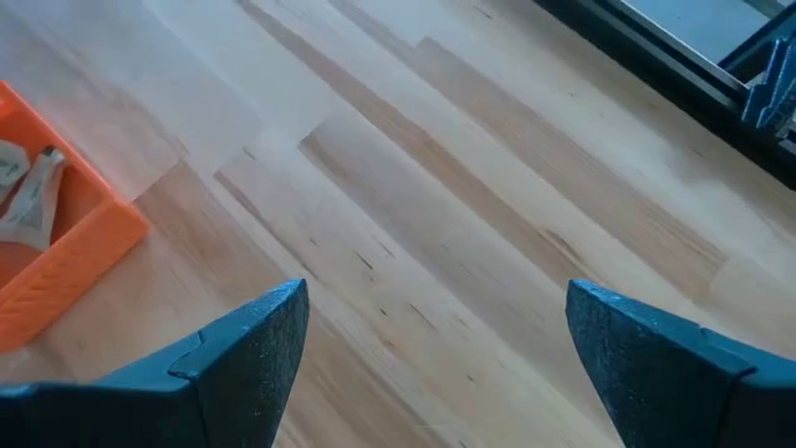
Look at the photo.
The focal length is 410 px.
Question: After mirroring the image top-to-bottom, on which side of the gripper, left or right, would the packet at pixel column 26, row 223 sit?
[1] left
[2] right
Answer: [1]

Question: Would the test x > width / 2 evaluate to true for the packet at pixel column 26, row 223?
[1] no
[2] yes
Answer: [1]

